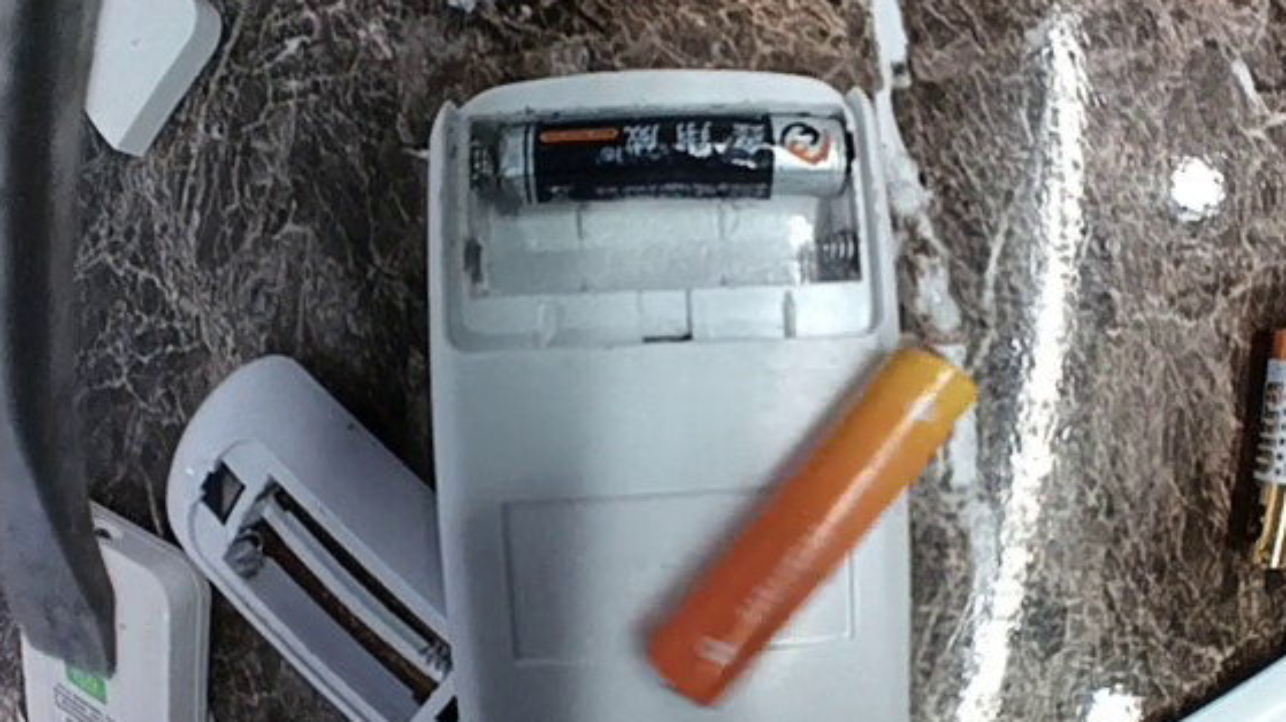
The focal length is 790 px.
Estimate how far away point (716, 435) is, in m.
0.084
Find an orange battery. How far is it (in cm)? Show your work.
Location: (893, 428)
Opposite edges: (672, 684), (949, 364)
Apparent size = √((949 - 672)² + (684 - 364)²) = 423 px
Actual size ≈ 4.5 cm
Depth = focal length × actual size / apparent size = 790 × 4.5 / 423 = 8.4 cm
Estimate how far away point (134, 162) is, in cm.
14.6
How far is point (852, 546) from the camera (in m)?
0.080
